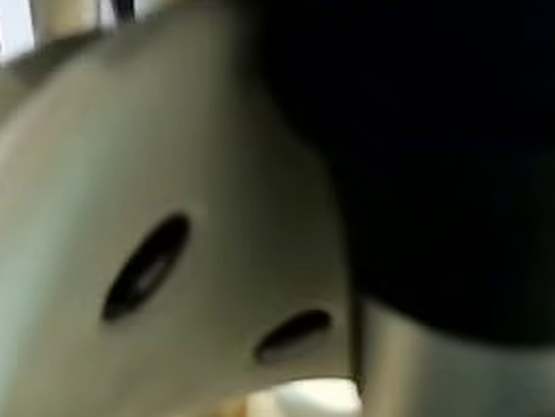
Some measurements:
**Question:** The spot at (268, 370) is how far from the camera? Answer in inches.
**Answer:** 4.0 inches.

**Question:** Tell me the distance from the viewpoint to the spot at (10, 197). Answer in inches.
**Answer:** 2.4 inches.

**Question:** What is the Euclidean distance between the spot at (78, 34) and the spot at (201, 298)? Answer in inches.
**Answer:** 1.5 inches.

